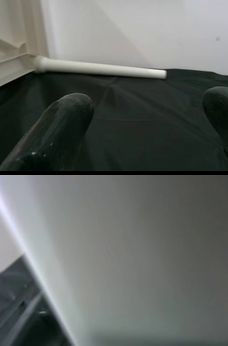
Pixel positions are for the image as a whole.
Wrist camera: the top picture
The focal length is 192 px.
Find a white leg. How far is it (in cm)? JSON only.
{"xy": [100, 67], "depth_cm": 57.4}
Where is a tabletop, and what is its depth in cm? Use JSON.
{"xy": [10, 39], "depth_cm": 45.6}
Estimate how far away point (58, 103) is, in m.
0.081
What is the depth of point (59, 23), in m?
0.558
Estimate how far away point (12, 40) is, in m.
0.460
